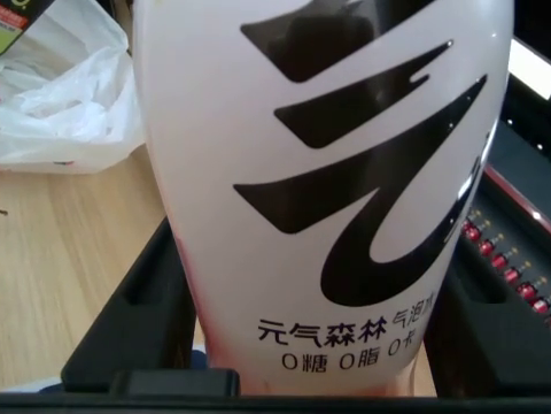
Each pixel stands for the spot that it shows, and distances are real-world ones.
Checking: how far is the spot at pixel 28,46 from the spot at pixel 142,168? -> 16.8 centimetres
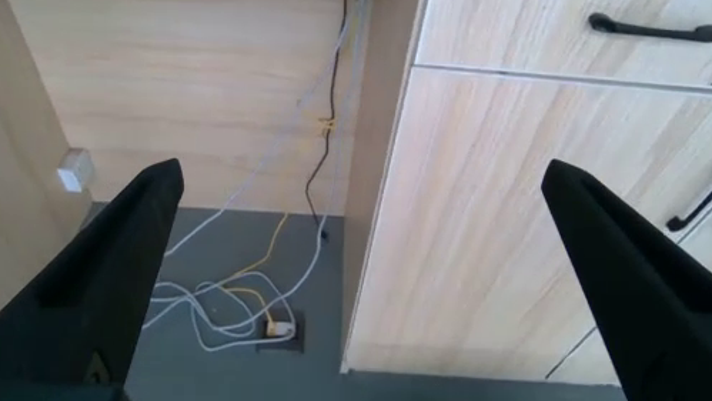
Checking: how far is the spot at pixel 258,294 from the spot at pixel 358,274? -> 45.1 centimetres
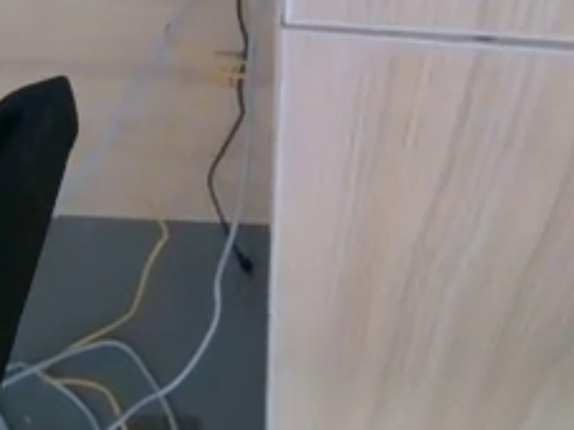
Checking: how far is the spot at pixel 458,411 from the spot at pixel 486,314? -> 15.1 centimetres
